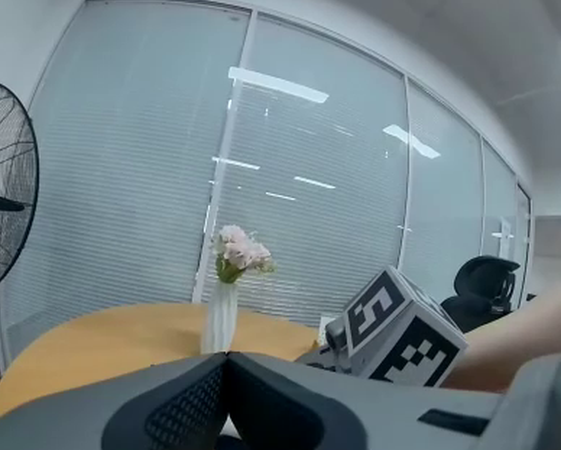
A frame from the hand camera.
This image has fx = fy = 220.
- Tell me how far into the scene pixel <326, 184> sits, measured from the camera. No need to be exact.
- About 1.11 metres.
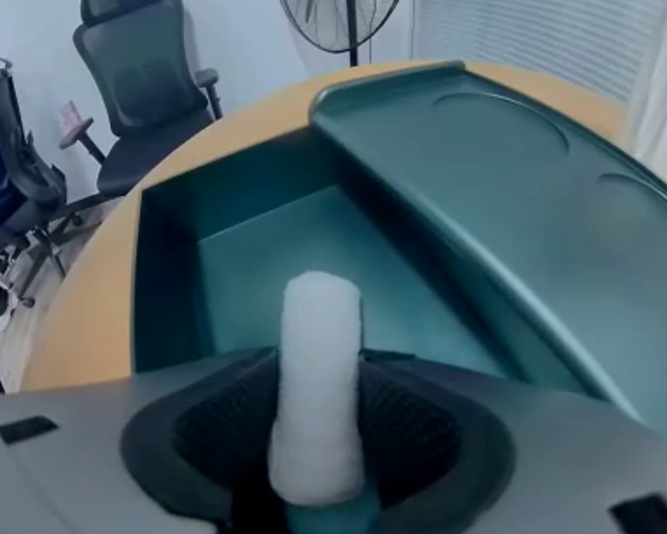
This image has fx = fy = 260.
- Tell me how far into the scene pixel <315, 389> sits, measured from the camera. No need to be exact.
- About 0.11 metres.
